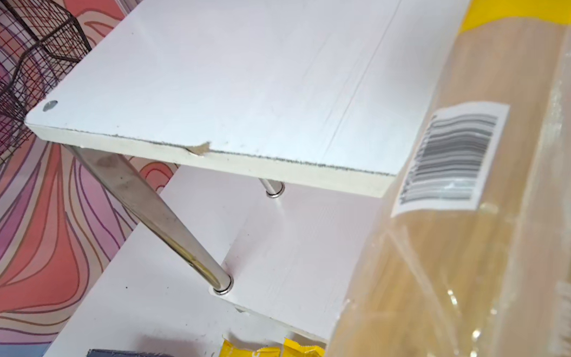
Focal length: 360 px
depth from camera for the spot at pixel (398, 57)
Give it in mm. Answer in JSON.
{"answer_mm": 197}

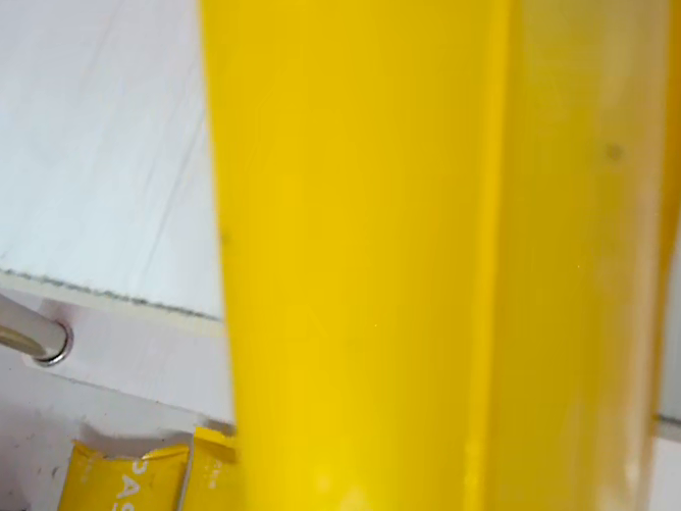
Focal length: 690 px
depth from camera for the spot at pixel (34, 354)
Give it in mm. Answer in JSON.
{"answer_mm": 483}

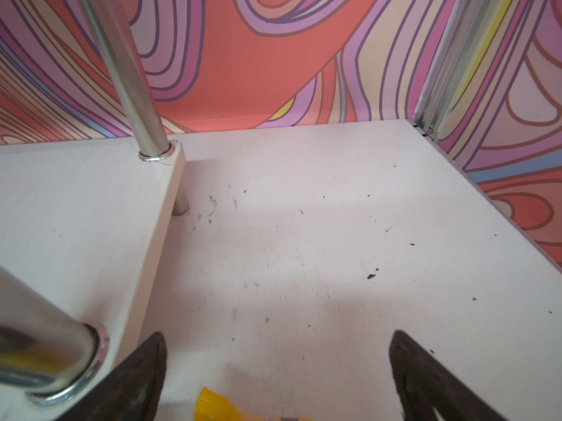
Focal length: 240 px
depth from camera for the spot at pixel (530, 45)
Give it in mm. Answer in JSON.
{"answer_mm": 276}

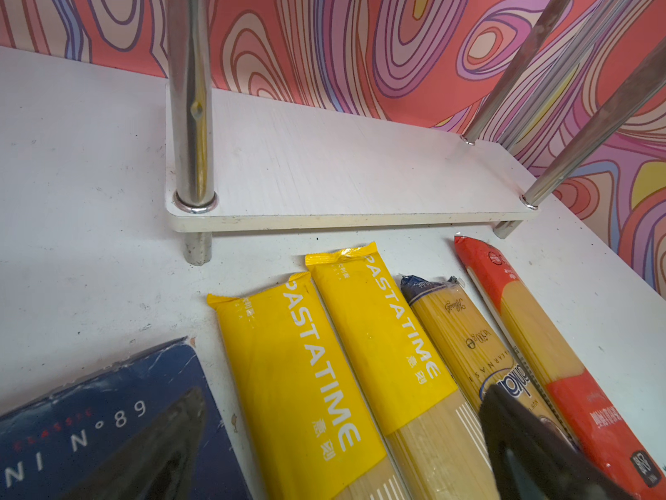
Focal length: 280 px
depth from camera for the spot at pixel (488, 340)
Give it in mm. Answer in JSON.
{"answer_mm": 282}

